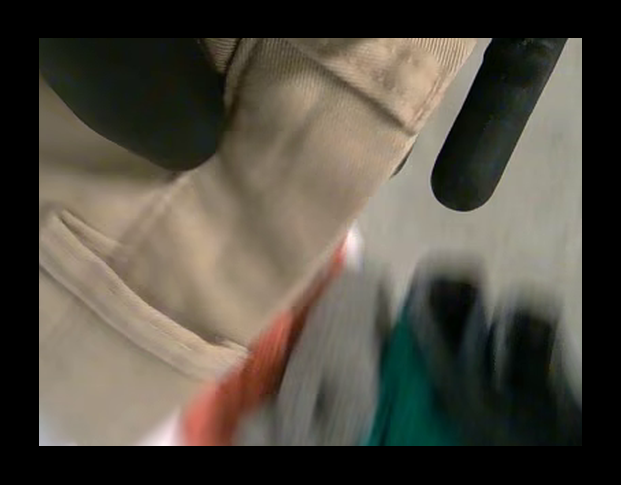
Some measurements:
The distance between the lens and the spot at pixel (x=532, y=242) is 641 millimeters.
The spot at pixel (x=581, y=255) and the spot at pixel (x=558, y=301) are 64 millimeters apart.
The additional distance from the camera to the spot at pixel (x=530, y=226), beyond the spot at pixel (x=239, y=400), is 337 millimeters.
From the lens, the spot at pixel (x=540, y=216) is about 627 millimeters away.
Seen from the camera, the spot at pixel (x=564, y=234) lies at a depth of 626 millimeters.
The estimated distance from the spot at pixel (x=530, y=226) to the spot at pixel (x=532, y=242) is 20 millimeters.
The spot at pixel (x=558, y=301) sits 656 millimeters from the camera.
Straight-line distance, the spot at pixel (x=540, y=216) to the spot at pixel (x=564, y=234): 34 millimeters.
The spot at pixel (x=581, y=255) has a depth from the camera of 629 millimeters.
